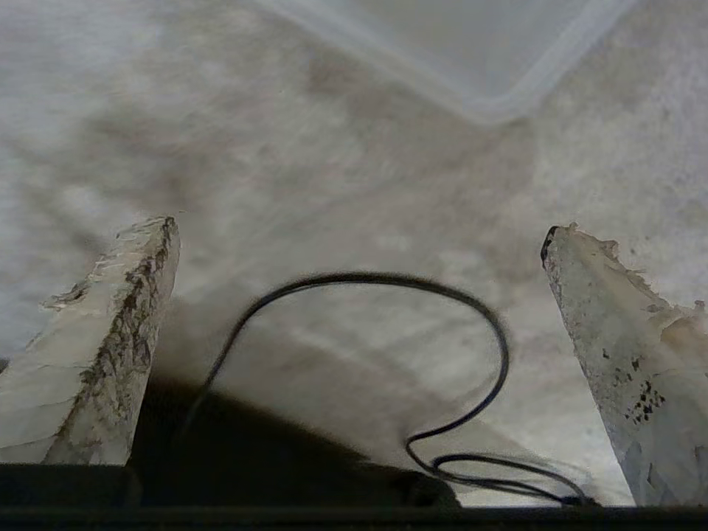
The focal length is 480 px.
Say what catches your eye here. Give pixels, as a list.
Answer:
- thin black cable [505,353]
- clear box [484,52]

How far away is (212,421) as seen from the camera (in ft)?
1.60

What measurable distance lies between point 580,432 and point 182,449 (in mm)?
380

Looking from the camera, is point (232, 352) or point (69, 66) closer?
point (69, 66)

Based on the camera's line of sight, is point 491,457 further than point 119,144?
Yes

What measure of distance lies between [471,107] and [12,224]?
0.31 meters

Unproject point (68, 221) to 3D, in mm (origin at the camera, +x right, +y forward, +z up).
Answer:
(-194, 310, 30)

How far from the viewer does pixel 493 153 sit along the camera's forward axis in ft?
0.80

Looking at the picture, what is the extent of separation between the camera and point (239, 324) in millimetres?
383

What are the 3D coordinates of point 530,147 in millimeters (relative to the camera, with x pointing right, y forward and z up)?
(87, 240, 58)

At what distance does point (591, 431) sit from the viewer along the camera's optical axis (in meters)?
0.45

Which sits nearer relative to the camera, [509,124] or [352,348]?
[509,124]

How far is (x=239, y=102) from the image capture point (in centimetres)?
23.0

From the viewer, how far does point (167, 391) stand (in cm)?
48.7

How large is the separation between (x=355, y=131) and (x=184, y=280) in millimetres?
188

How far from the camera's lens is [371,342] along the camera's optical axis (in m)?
0.38

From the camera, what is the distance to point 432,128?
0.771ft

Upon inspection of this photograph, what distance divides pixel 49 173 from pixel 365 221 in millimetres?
195
